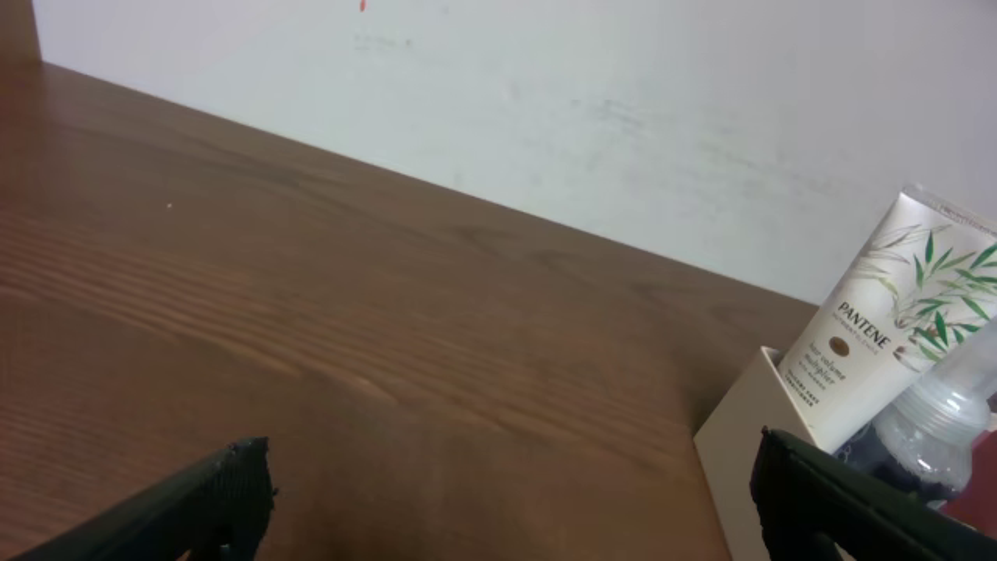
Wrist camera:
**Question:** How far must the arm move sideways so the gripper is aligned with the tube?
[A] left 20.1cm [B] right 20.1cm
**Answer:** B

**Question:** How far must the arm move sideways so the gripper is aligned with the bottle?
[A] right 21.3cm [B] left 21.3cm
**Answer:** A

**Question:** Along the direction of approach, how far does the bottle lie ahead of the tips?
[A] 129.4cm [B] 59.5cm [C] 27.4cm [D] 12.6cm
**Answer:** D

